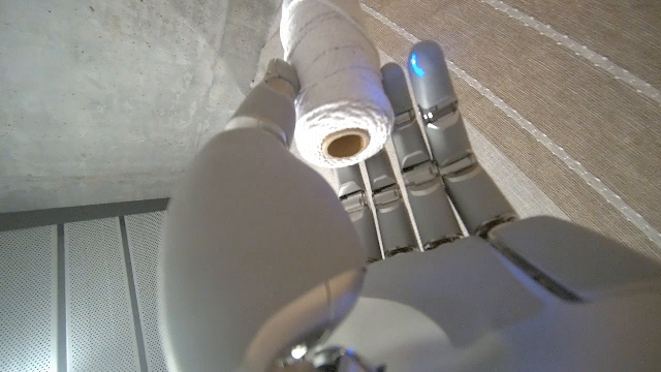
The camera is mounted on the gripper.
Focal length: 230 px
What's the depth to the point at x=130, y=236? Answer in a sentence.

The range from the camera to the point at x=130, y=236 is 40.1 in.

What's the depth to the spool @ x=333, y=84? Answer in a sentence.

The range from the camera to the spool @ x=333, y=84 is 4.1 in.

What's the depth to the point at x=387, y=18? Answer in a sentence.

The range from the camera to the point at x=387, y=18 is 21.7 in.

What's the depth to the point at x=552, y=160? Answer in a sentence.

The range from the camera to the point at x=552, y=160 is 14.6 in.

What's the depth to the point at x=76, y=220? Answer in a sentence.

The range from the camera to the point at x=76, y=220 is 37.5 in.

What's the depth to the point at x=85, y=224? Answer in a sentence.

The range from the camera to the point at x=85, y=224 is 37.7 in.

